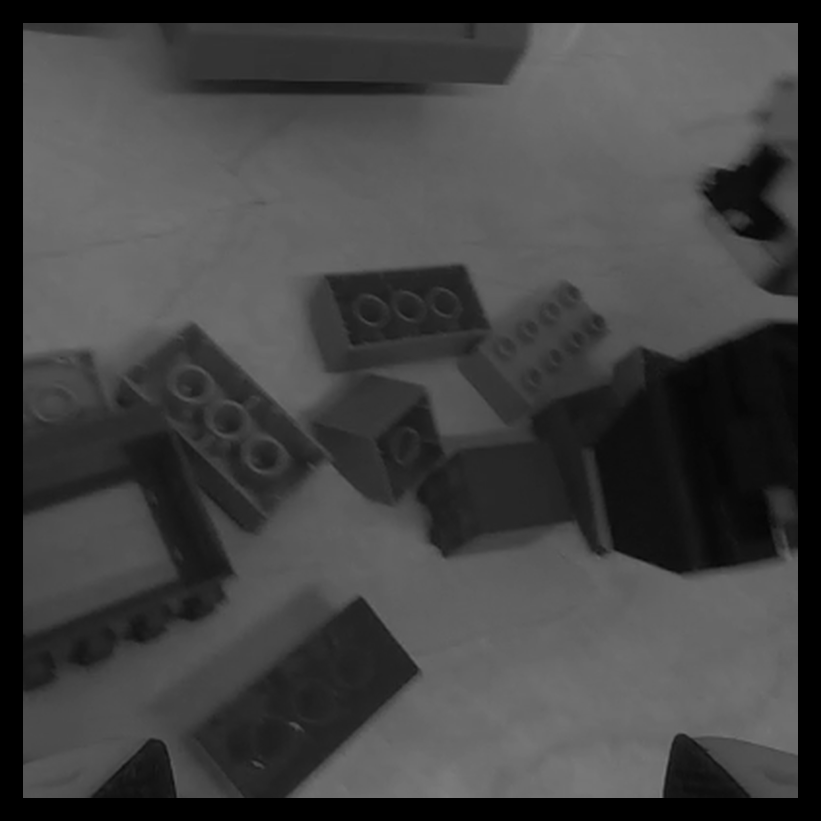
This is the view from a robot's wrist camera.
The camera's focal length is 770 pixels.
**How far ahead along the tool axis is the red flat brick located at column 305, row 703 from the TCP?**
~104 mm

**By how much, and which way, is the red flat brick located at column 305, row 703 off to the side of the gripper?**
32 mm to the left

